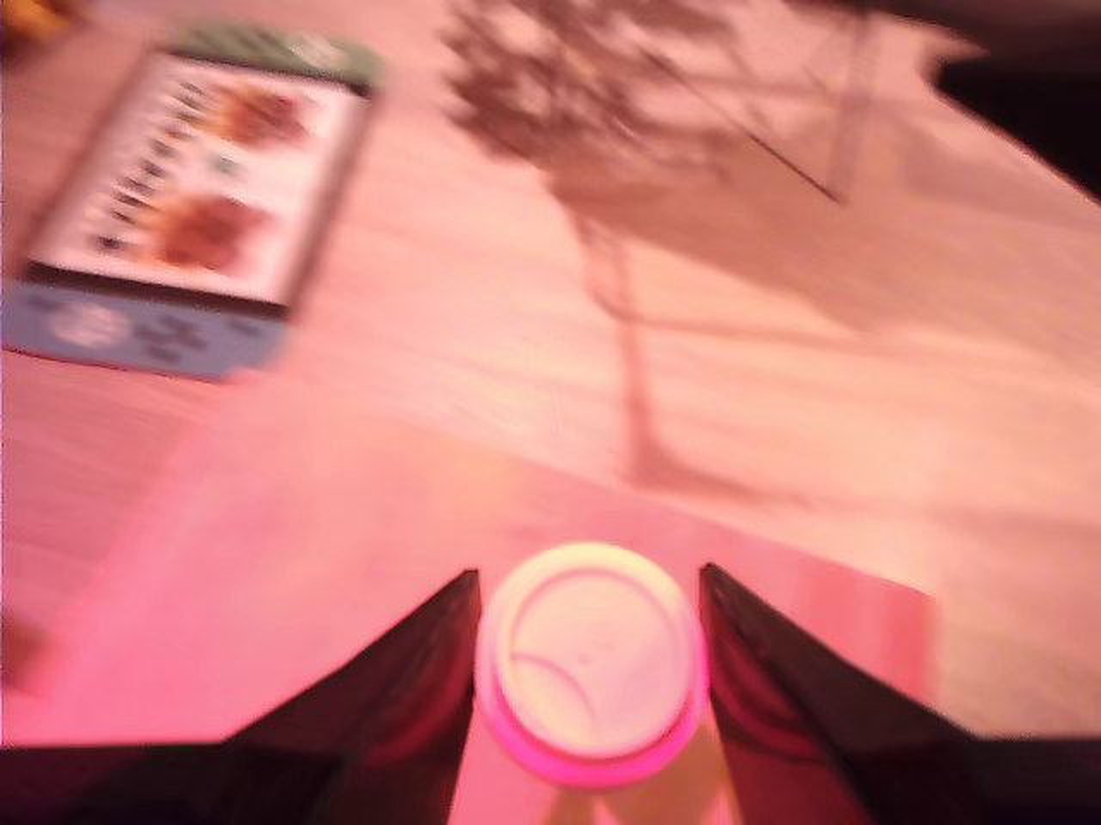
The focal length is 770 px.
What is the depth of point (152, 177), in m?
1.347
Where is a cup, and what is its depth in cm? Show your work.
Pixel: (590, 660)
Edges: (590, 543), (590, 788)
Apparent span = 788 - 543 = 245 px
True span ≈ 3.9 cm
Distance = focal length * true span / apparent span = 770 * 3.9 / 245 = 12.3 cm
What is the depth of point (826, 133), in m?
1.679
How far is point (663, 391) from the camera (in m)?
1.246
